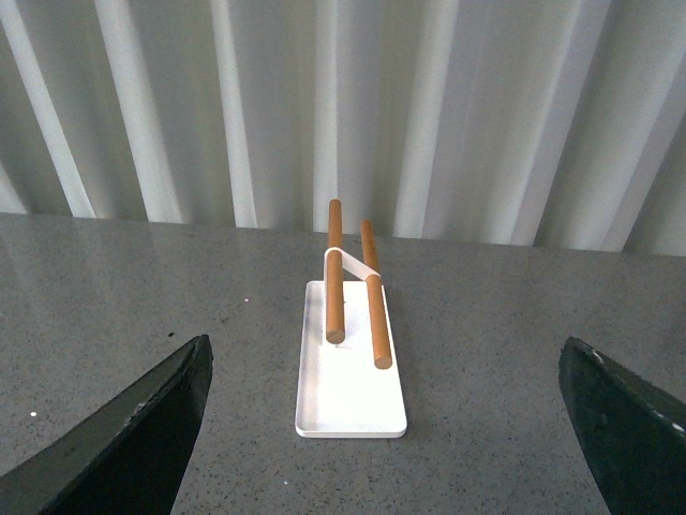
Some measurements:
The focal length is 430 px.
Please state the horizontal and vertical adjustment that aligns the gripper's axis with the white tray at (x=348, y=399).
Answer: The gripper should go 0.2 cm to the left and 26.8 cm down.
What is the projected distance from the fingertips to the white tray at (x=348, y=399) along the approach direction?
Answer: 23.1 cm ahead.
